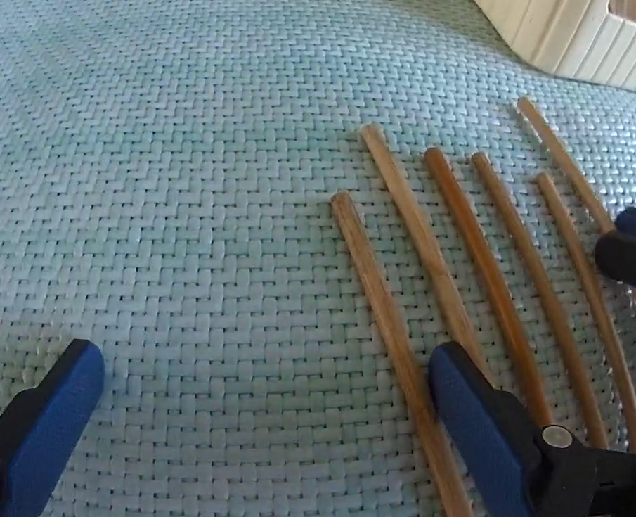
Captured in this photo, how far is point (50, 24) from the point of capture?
0.591 ft

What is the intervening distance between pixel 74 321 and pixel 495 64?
21.8 cm

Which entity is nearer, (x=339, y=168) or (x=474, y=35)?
(x=339, y=168)

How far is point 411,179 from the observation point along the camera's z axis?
15.1cm

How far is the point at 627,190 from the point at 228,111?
18.3cm

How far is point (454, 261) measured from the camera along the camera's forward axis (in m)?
0.137

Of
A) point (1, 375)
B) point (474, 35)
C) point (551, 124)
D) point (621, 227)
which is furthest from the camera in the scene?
point (474, 35)

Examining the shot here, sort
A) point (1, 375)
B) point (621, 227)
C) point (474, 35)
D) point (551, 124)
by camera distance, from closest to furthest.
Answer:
point (1, 375) → point (621, 227) → point (551, 124) → point (474, 35)

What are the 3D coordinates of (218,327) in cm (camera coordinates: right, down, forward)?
(-2.8, 2.0, 11.9)

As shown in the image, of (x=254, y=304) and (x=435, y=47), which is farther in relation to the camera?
(x=435, y=47)

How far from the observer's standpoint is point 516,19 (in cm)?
18.9

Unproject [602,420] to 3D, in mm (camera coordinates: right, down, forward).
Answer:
(96, 55, 115)

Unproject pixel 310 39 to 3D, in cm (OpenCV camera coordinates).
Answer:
(-0.1, -10.2, 18.4)

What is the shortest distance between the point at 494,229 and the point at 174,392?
0.116 metres

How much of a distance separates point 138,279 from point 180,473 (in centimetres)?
5.8

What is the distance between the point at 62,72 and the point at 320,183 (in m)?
0.132

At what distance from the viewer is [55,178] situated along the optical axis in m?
0.134

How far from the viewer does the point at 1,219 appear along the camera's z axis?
0.124 meters

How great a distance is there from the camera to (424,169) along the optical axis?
0.505 ft

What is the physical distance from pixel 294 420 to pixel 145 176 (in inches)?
3.68

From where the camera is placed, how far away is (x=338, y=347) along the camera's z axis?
0.120m

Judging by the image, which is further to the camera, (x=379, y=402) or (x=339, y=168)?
(x=339, y=168)

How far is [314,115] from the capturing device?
6.30 inches
